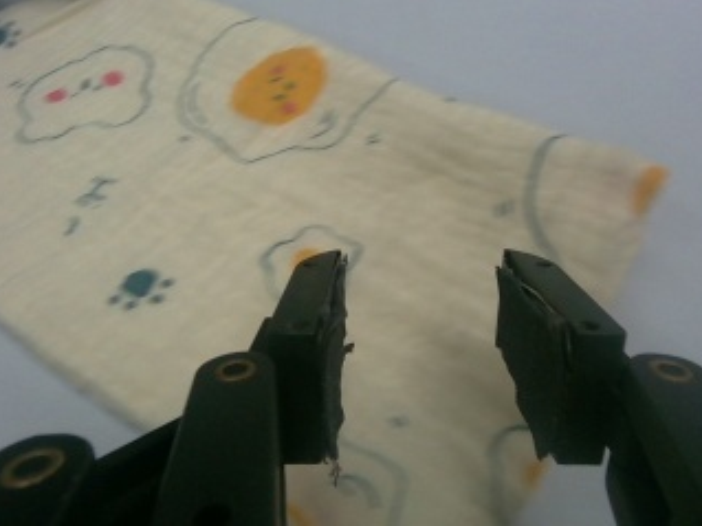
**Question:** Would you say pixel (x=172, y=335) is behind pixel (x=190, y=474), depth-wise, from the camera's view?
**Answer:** yep

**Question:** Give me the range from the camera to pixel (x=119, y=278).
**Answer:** 0.164 m

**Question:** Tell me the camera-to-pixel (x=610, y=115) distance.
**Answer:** 0.171 m

